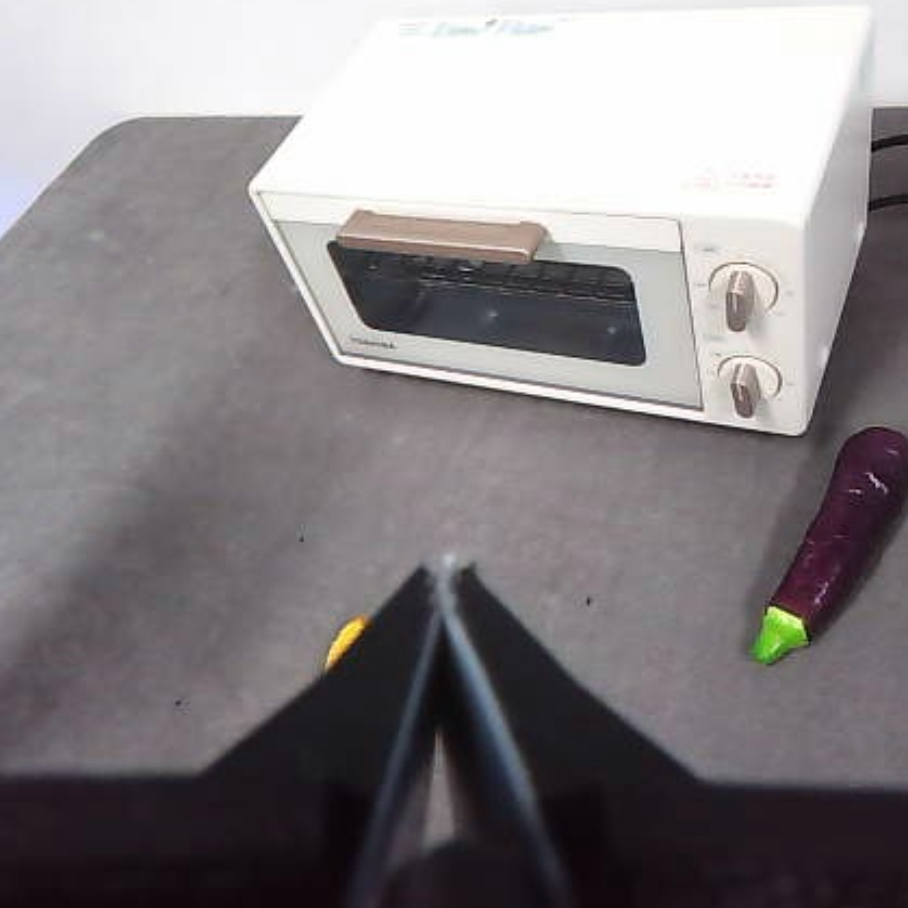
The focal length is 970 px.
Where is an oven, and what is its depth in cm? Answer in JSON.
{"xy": [588, 209], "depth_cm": 54.8}
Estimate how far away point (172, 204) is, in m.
1.04
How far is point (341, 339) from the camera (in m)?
0.75
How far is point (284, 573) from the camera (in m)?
0.69
